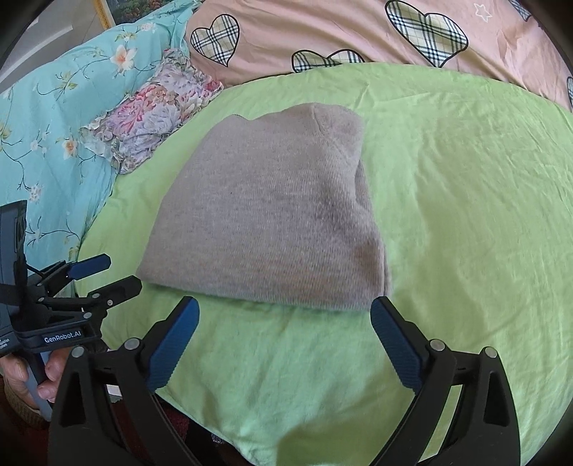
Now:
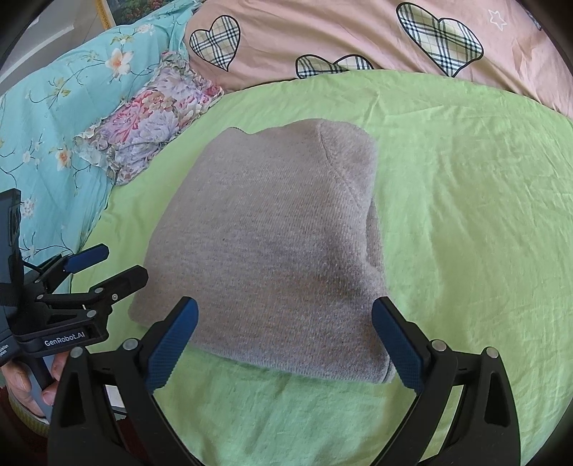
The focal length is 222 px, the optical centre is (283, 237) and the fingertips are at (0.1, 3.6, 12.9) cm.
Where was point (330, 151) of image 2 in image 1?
[322, 125]
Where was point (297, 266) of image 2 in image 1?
[296, 208]
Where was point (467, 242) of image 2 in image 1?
[450, 200]
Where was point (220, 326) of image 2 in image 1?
[226, 266]
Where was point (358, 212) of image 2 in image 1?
[347, 166]
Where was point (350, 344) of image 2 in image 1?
[347, 273]
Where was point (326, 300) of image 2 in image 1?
[322, 236]
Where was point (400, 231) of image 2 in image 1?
[387, 192]
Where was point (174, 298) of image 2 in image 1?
[182, 251]
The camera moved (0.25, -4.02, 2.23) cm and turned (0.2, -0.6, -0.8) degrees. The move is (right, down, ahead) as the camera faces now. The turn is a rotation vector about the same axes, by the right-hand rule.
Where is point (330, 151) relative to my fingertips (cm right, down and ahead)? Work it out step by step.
Same point in image 1: (322, 125)
Lens distortion: too large to triangulate
Estimated depth ≈ 20.4 cm
Right of the camera ≈ 4.6 cm
Down from the camera ≈ -8.5 cm
Offset = (right, down, depth) - fingertips = (4.6, -8.5, 20.4) - (0.1, 3.6, 12.9) = (4.5, -12.1, 7.5) cm
Would closing now pinch that exact spot? no
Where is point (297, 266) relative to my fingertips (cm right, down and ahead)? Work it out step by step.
Same point in image 1: (296, 208)
Lens distortion: small
Corrected for the turn = (296, 208) rotated by (-0.2, 0.6, 0.8) degrees = (299, 209)
Disparity in y = 209 - 266 = -57 px
Pixels from centre = 209 - 237 = -28 px
Depth = (focal length * move down - pixels from centre * move ahead) / disparity = (222 * (-4.02) - (-28) * 2.23) / (-57) = (-892.44 - (-62.44)) / (-57) = -830 / (-57) = 14.6 cm
Right of the camera = (x - centre x) * depth / focal length = (297 - 283) * 14.6 / 222 = 0.9 cm
Down from the camera = (y - centre y) * depth / focal length = (266 - 237) * 14.6 / 222 = 1.9 cm
Offset = (right, down, depth) - fingertips = (0.9, 1.9, 14.6) - (0.1, 3.6, 12.9) = (0.8, -1.7, 1.7) cm
Would closing now pinch that exact spot? no
